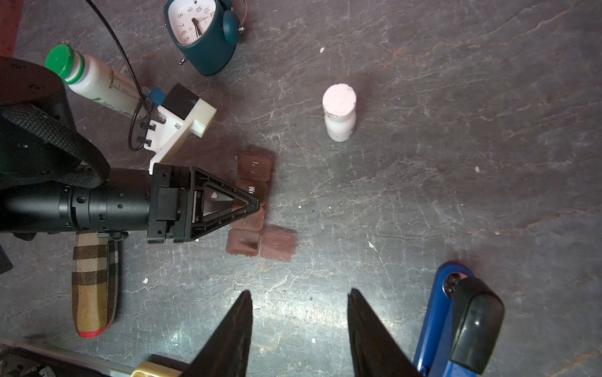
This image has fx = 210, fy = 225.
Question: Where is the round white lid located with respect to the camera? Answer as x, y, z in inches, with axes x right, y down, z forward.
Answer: [1.6, -2.9, 7.9]

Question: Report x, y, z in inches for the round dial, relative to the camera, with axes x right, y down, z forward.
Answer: [-5.7, -8.5, 11.4]

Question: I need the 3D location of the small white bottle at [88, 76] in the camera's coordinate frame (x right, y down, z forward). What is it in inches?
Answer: [-10.2, -4.9, 10.3]

